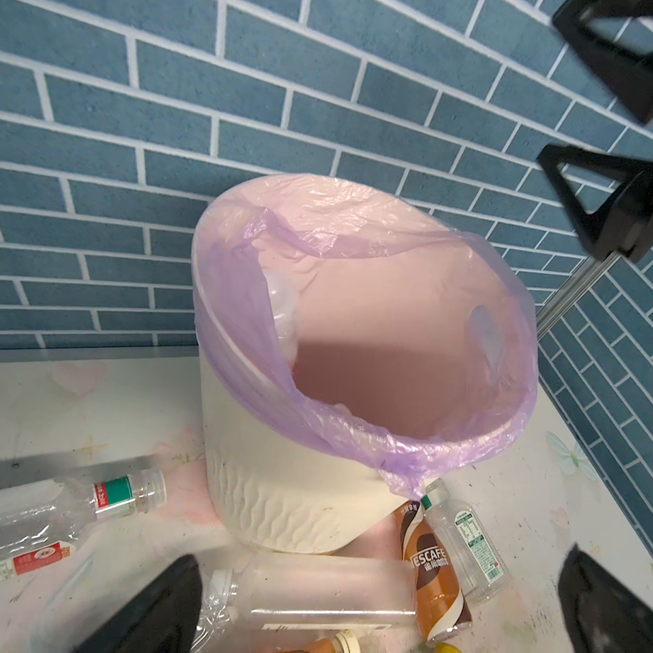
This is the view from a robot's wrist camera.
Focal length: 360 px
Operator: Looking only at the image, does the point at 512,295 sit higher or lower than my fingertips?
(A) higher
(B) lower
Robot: A
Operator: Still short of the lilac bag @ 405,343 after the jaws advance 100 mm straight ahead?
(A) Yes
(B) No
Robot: A
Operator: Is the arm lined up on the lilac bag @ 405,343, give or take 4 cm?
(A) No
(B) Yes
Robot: A
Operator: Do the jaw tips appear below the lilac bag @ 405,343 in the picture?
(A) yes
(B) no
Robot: A
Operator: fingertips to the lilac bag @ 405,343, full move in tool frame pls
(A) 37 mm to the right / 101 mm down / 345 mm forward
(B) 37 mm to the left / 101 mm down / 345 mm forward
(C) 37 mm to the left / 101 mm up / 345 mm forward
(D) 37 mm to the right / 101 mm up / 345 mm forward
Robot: A
